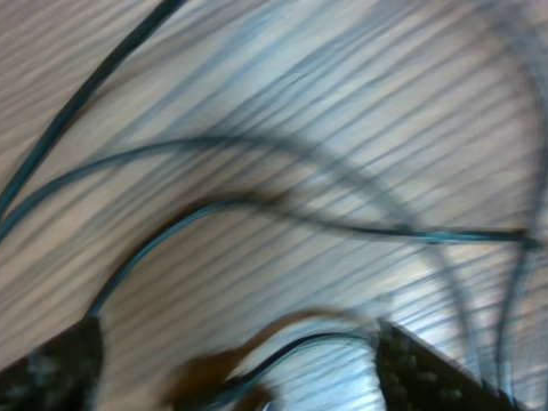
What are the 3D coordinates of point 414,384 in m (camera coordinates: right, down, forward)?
(0.028, 0.036, 0.077)

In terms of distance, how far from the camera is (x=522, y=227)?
164mm

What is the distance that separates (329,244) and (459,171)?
6.1 cm

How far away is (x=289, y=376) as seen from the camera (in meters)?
0.170

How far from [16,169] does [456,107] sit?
0.608 ft

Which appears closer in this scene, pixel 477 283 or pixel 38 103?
pixel 38 103

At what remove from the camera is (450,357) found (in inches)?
6.76

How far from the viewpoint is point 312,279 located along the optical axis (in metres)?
0.163

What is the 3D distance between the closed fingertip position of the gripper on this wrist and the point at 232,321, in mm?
73

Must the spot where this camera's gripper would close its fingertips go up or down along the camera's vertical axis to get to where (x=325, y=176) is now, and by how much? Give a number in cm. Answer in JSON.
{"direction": "up", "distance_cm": 4.6}

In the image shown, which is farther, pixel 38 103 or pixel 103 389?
pixel 103 389

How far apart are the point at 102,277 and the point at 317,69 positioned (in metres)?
0.128

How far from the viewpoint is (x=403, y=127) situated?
155 millimetres

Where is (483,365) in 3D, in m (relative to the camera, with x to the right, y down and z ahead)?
(0.094, 0.072, 0.173)

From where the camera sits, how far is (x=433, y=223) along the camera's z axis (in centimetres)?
16.2

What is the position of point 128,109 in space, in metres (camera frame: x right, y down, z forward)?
(-0.060, -0.040, 0.149)

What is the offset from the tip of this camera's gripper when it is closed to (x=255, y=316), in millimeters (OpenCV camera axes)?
(0, 16, 70)

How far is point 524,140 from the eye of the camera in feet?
0.521

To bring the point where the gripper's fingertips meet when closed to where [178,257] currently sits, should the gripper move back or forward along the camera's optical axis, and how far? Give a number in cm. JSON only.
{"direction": "forward", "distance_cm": 6.4}

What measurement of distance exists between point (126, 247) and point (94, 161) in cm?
3.9

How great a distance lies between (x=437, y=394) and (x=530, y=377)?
14.3 cm

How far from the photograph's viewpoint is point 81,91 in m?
0.147

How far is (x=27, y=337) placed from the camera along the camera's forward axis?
161mm
